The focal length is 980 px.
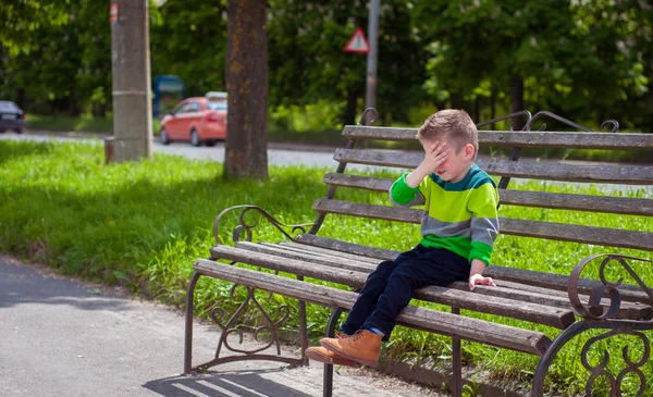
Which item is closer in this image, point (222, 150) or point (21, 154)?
point (21, 154)

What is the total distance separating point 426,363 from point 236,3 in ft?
20.2

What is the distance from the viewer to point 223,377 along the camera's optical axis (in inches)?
193

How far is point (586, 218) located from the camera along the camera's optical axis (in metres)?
6.89

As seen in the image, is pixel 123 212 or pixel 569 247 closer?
pixel 569 247

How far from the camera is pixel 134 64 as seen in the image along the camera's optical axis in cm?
1300

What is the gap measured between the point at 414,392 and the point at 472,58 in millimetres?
22880

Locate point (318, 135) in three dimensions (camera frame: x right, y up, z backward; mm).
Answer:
(-248, 1919, -29875)

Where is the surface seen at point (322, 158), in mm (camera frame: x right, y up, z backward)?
(-89, 939, -22906)

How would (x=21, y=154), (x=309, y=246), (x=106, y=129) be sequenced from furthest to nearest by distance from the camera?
1. (x=106, y=129)
2. (x=21, y=154)
3. (x=309, y=246)

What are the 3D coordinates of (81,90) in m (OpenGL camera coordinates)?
(-11.30, 4.96, -45.25)

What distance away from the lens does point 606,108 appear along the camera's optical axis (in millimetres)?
31250

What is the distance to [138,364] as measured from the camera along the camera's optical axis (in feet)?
16.6

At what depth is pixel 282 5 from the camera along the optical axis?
105 feet

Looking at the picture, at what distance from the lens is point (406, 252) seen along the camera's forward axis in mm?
4098

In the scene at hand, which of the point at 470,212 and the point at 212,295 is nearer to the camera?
the point at 470,212

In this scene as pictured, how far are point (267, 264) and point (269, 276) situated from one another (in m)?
0.09

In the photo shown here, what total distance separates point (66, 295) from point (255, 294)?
160cm

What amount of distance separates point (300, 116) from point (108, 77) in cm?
938

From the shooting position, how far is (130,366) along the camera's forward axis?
16.5 ft

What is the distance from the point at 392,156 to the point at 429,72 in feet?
79.8

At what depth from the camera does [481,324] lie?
3.44 m

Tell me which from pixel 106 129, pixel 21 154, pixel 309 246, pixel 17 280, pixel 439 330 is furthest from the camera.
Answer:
pixel 106 129
